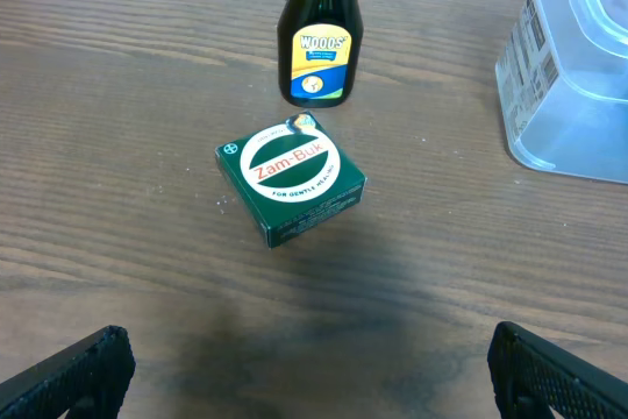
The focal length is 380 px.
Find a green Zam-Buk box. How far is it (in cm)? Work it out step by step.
Location: (297, 180)
Edge pixels: (242, 199), (338, 147)
Apparent span = √((338 − 242)² + (199 − 147)²) = 109 px
Physical span ≈ 6.3 cm
Distance = focal length × physical span ÷ apparent span = 380 × 6.3 ÷ 109 = 22.0 cm
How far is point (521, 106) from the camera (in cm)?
23.8
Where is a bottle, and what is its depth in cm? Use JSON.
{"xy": [320, 25], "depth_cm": 21.9}
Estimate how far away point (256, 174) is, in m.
0.210
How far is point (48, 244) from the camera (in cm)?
21.1
